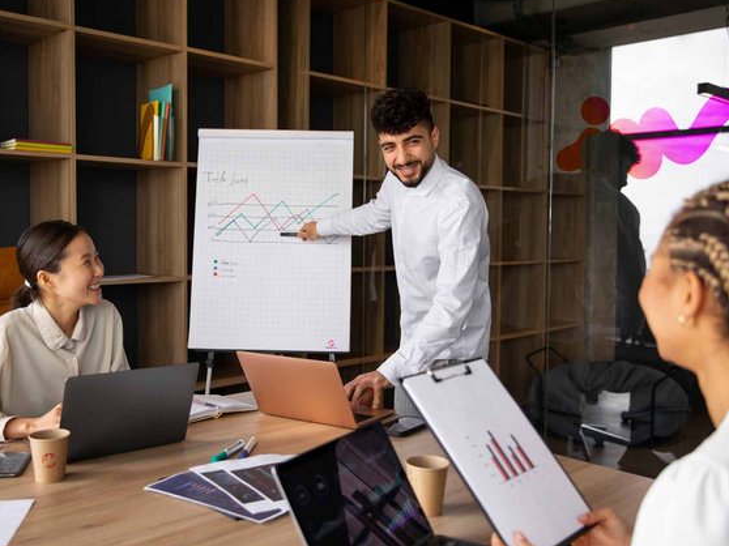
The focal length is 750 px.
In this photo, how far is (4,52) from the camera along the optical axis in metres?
3.19

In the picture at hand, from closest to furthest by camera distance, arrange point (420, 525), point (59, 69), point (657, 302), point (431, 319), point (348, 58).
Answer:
point (657, 302)
point (420, 525)
point (431, 319)
point (59, 69)
point (348, 58)

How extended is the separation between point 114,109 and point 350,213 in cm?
129

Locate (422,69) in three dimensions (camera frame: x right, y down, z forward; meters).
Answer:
(0.30, -1.05, 3.87)

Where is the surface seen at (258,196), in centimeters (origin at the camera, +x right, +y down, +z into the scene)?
(-47, -34, 330)

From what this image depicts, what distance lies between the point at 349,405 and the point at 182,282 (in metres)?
1.81

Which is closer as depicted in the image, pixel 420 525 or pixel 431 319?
pixel 420 525

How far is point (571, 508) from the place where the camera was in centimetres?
114

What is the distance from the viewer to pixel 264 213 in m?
3.29

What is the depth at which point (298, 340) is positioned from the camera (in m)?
3.25

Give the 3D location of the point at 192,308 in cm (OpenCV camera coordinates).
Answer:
(-74, 15, 325)

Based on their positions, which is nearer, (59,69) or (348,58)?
(59,69)

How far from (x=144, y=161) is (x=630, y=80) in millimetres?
2048

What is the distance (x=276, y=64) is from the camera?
145 inches

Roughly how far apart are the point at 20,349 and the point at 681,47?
246cm

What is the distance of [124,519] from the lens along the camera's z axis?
1311mm

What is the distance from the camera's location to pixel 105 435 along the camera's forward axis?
1.63 m

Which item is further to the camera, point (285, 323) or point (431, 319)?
point (285, 323)

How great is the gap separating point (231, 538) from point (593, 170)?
2348mm

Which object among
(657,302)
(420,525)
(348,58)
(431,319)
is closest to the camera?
(657,302)

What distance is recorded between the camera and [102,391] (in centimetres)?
158

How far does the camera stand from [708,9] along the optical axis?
2708 mm

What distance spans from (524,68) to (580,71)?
264 millimetres
